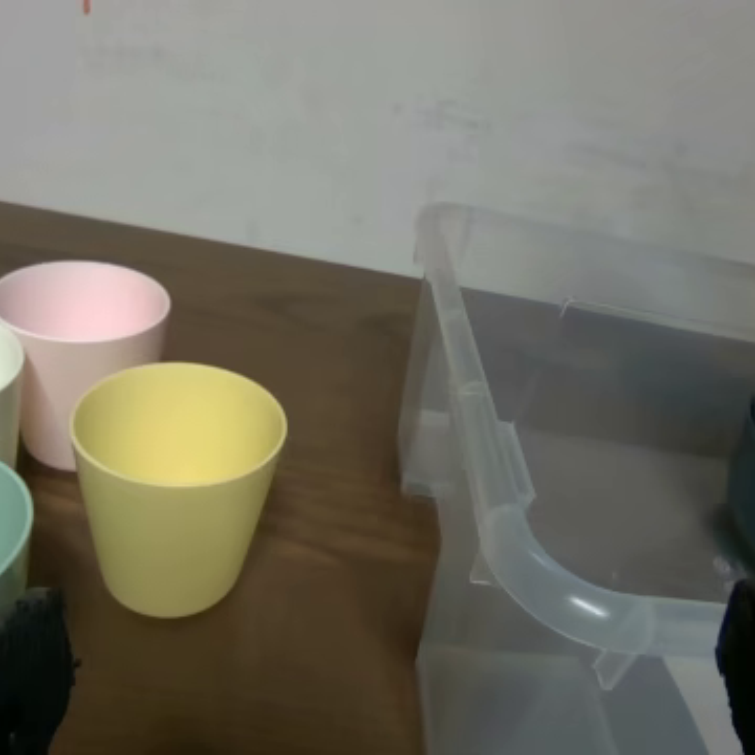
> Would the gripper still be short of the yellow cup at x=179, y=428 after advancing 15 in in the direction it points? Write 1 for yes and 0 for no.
0
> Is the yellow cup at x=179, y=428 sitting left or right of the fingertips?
left
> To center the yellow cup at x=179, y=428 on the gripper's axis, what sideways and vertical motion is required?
3.4 in left; 3.0 in down
